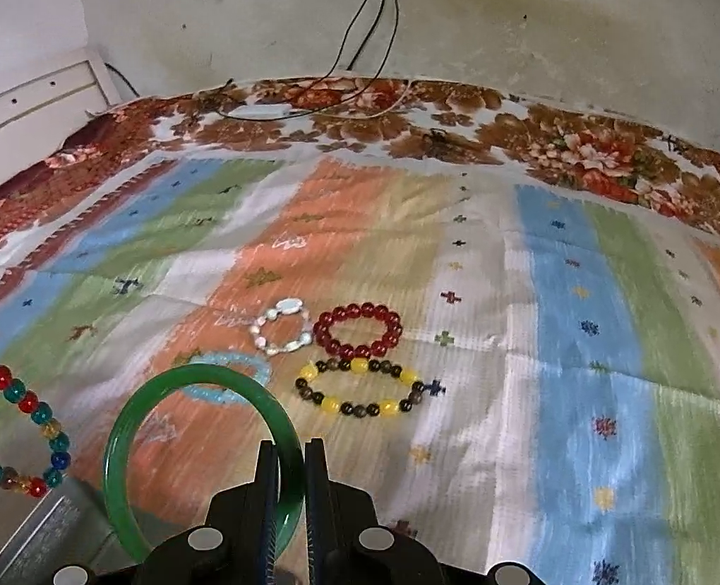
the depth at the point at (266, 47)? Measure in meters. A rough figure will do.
The depth is 1.00 m.

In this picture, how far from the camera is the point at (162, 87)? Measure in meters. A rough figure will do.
Close to 1.12 m.

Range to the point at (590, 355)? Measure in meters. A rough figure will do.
The camera is 0.35 m from the point at (590, 355).

